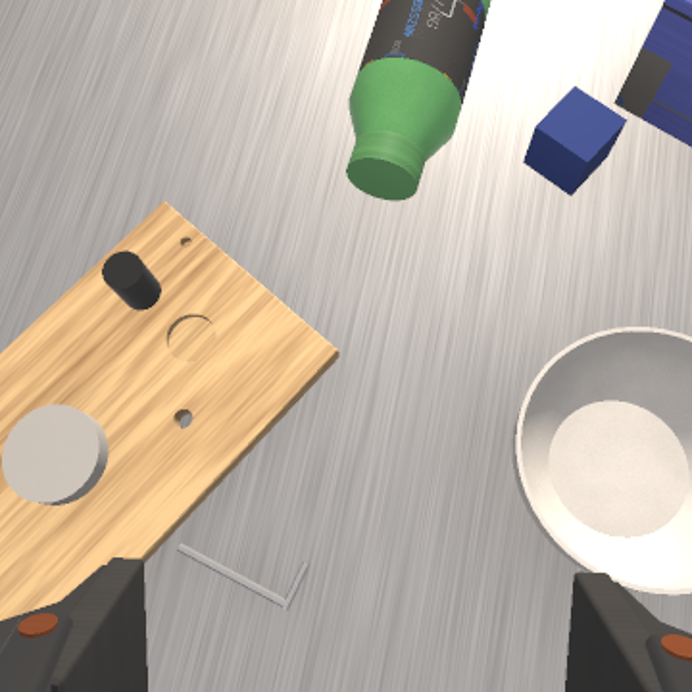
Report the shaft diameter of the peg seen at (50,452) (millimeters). 37
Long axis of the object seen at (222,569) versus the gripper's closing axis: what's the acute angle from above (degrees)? 24
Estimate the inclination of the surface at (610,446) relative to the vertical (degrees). 90
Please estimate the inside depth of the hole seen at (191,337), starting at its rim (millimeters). 4
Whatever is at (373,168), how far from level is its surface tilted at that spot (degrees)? 89
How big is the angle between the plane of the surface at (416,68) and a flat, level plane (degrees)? 9
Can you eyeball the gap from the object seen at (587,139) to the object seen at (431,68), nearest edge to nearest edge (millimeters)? 31
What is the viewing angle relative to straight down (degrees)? 18
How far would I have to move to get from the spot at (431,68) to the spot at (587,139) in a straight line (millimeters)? 69
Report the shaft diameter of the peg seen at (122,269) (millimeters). 16
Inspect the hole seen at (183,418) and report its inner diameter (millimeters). 8
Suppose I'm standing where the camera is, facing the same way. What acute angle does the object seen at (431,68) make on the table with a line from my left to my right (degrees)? 74
